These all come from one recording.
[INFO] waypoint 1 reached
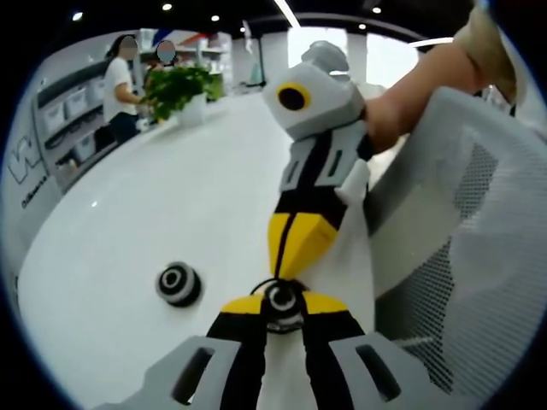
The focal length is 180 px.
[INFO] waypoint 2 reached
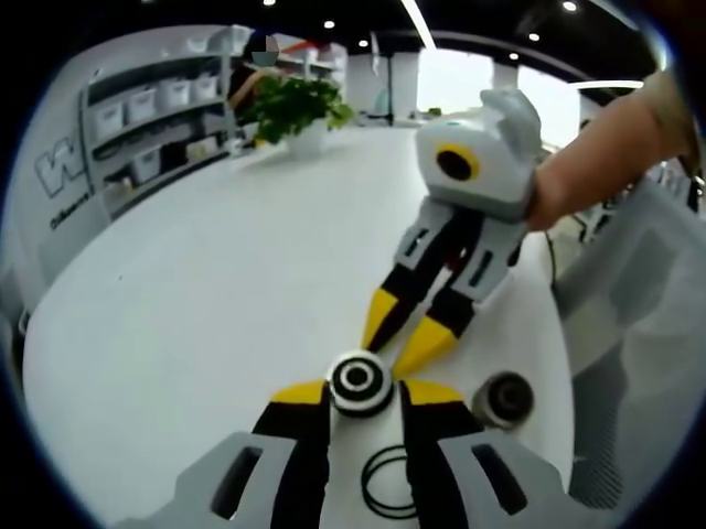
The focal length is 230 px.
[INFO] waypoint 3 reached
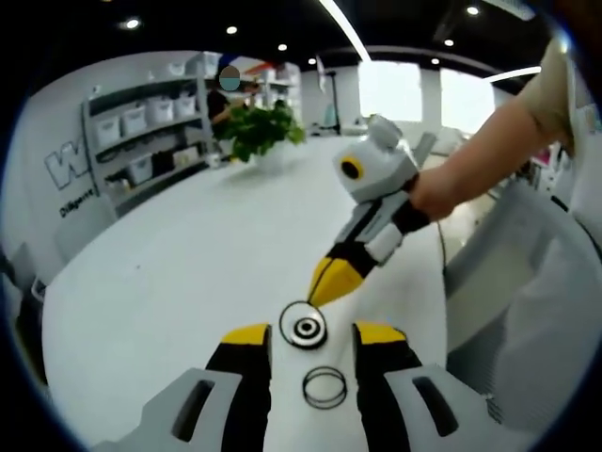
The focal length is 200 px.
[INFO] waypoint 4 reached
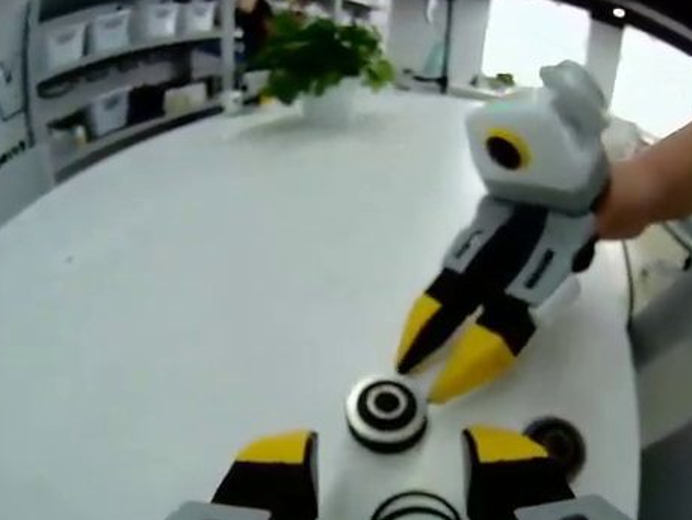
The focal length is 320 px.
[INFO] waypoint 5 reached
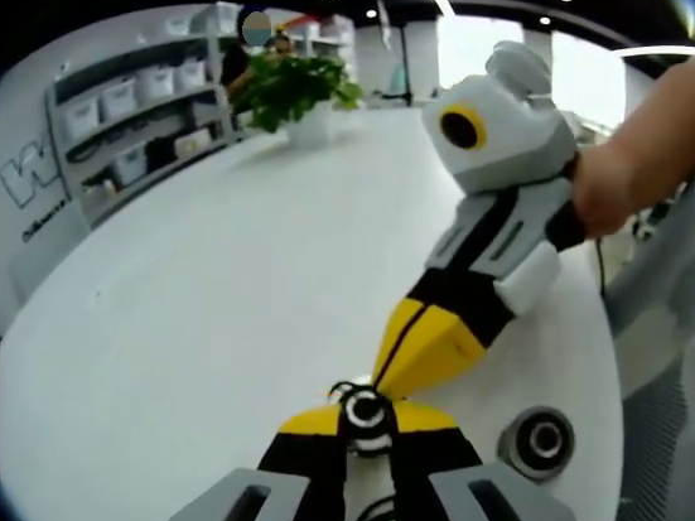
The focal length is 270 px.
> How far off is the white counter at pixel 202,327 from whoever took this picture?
I'd say 20.0 centimetres.
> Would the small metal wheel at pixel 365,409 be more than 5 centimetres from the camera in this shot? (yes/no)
yes
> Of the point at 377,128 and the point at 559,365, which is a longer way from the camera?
It's the point at 377,128.
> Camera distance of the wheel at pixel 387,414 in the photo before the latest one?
14.3 centimetres from the camera.
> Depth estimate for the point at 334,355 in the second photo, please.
Close to 16.3 centimetres.
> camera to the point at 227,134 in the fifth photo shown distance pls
201.3 centimetres, roughly.
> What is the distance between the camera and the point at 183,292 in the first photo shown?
Somewhere near 12.6 centimetres.
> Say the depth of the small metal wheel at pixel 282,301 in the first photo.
Roughly 11.8 centimetres.
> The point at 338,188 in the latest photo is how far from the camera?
39.9 centimetres from the camera.
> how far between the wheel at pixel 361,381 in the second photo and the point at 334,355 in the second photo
4.0 centimetres
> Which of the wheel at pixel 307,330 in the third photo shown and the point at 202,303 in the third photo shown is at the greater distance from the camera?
Looks like the point at 202,303 in the third photo shown.
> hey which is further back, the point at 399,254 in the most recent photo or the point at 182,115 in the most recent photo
The point at 182,115 in the most recent photo, by depth.
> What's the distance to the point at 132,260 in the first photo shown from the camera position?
Depth: 16.7 centimetres.
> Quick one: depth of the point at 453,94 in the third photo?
Around 290.1 centimetres.
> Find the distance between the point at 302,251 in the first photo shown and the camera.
Roughly 11.2 centimetres from the viewpoint.
